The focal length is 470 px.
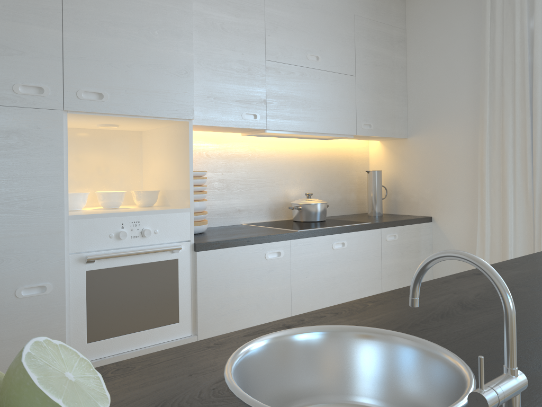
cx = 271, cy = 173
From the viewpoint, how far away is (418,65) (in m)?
3.59

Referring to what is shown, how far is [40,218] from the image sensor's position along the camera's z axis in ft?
6.04

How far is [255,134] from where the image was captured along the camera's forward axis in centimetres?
306

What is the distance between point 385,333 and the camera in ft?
3.08

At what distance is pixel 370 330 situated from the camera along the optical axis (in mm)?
955

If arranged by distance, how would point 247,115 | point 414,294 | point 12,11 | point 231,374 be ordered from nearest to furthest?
point 414,294 → point 231,374 → point 12,11 → point 247,115

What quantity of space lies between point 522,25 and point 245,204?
6.87ft

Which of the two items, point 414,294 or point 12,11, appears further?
point 12,11

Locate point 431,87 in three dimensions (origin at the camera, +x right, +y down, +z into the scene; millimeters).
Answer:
(1199, -649, 3508)

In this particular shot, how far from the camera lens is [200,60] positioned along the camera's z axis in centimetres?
253

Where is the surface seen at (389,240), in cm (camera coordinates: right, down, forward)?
(81, 46, 319)

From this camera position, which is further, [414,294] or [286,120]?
[286,120]

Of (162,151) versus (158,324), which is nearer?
(158,324)

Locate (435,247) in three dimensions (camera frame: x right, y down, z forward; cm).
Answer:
(123, 55, 349)

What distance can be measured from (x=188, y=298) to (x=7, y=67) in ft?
4.15

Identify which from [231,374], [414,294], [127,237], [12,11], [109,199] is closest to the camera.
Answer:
[414,294]

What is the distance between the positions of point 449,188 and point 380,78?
95cm

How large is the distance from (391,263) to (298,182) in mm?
872

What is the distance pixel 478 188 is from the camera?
3.16m

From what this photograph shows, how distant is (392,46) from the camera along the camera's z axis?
3.57 m

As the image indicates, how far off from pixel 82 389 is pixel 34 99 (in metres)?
1.74

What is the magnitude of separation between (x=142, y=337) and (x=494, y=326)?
160 centimetres

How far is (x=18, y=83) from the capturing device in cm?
180
